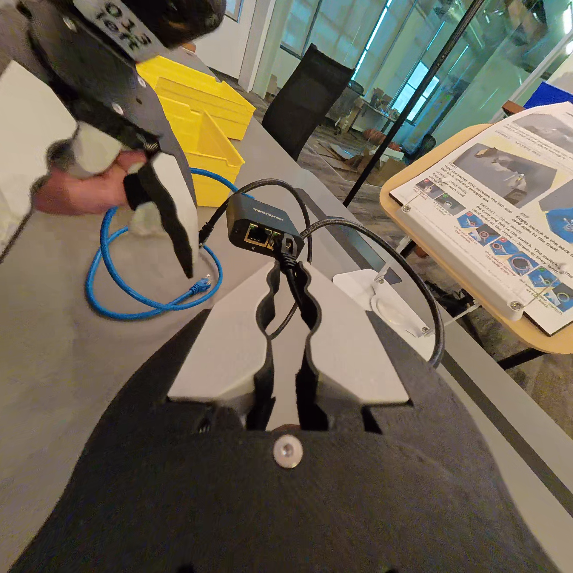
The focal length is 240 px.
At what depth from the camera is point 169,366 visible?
71mm

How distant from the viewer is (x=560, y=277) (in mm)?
303

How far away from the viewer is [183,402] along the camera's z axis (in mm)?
63

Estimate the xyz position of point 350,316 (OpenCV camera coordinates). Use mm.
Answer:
(24, 11, 91)

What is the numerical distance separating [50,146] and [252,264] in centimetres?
30.8

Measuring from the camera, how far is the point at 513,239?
0.33 metres

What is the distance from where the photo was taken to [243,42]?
13.393 feet

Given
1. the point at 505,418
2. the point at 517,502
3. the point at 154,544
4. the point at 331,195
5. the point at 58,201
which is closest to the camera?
the point at 154,544

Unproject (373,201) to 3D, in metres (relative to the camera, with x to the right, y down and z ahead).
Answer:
(1.190, -1.154, 3.278)

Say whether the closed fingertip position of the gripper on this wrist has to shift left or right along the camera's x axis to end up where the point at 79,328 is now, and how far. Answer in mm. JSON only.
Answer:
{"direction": "left", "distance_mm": 210}

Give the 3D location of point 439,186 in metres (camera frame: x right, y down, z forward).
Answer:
(0.248, -0.163, 0.390)

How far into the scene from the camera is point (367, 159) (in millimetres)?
3832

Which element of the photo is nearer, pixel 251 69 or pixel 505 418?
pixel 505 418

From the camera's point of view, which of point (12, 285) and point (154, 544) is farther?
point (12, 285)

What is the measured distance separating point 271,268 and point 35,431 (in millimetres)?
230

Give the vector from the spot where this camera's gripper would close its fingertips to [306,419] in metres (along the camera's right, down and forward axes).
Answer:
(0.022, 0.168, 0.124)

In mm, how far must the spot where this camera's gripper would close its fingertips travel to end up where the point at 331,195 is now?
715

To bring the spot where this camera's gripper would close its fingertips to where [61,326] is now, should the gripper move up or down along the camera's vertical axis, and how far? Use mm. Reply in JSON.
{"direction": "down", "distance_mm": 54}

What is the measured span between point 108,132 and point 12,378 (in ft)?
0.70

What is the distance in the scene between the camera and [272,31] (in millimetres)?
3940

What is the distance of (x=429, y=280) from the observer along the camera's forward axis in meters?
2.37

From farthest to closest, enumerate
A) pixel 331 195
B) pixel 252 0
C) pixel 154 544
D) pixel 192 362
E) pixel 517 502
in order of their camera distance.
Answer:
pixel 252 0 → pixel 331 195 → pixel 517 502 → pixel 192 362 → pixel 154 544

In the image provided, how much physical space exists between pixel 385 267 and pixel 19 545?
528 millimetres

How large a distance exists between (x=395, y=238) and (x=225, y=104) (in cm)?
248.5

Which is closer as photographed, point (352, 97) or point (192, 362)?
point (192, 362)

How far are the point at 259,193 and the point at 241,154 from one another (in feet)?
0.71

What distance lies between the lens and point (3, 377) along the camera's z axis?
19.7cm
